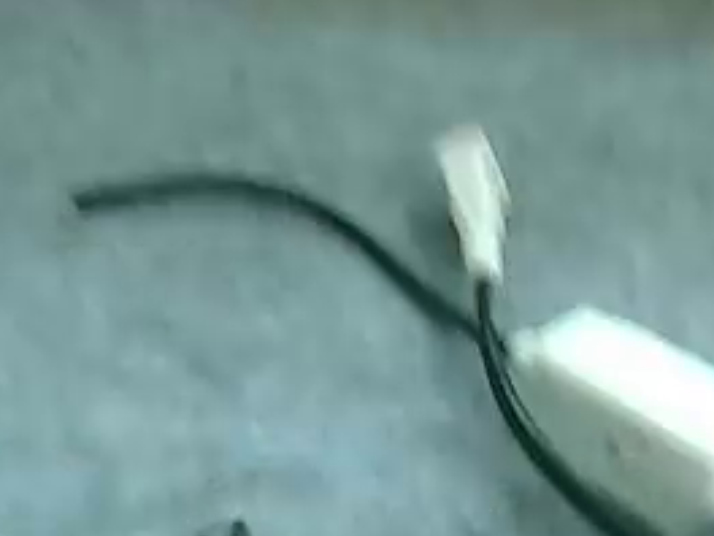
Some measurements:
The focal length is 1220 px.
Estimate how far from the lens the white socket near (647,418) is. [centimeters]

About 23.5 centimeters.

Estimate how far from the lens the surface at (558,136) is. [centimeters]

About 34.5 centimeters.

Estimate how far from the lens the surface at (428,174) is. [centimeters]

About 32.8 centimeters.

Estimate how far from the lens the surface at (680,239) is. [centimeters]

About 31.8 centimeters.

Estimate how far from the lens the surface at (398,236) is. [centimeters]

About 31.0 centimeters.

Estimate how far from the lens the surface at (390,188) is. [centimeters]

About 32.3 centimeters.

